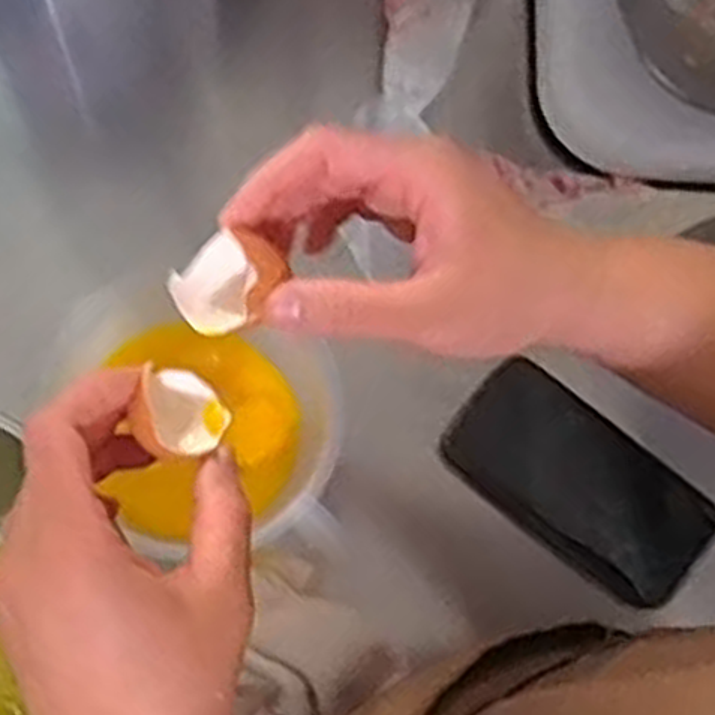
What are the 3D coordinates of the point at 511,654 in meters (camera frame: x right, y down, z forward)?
(0.068, 0.136, 0.513)

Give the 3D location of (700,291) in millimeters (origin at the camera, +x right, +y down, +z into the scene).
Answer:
(123, -23, 432)

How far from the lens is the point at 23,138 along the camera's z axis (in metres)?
0.697

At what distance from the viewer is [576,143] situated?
2.446ft

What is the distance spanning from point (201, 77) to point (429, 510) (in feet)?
1.361

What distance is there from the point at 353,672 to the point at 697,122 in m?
0.405

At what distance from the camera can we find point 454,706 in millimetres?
493

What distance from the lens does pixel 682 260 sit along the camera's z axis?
435 mm

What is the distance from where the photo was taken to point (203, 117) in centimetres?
94.4

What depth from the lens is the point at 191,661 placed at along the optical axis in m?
0.341

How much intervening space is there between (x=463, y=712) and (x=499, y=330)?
178mm

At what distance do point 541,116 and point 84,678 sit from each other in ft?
1.741

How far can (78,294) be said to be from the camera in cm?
65.9

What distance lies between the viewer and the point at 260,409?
2.065 feet

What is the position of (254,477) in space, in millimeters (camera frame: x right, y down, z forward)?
(-61, 69, 629)

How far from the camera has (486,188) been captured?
41.4cm

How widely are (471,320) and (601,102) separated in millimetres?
377
